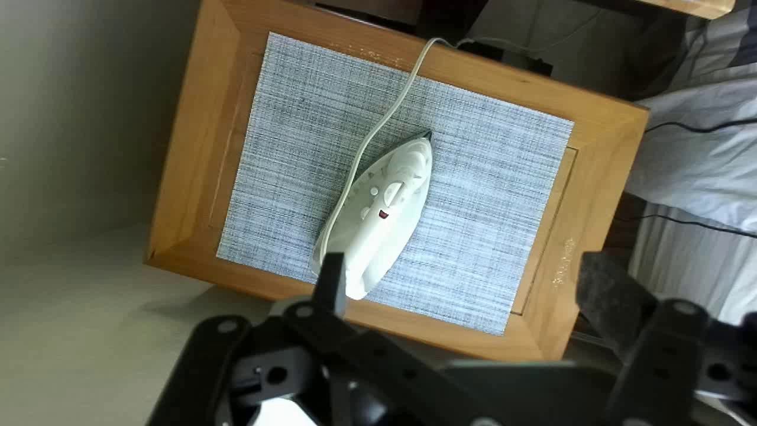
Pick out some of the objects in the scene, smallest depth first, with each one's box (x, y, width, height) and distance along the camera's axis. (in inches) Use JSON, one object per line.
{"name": "white clothes iron", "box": [310, 131, 122, 168], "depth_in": 20.2}
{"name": "gray woven placemat", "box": [217, 33, 355, 301], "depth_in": 24.7}
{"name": "white bedding", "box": [626, 9, 131, 222], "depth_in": 29.5}

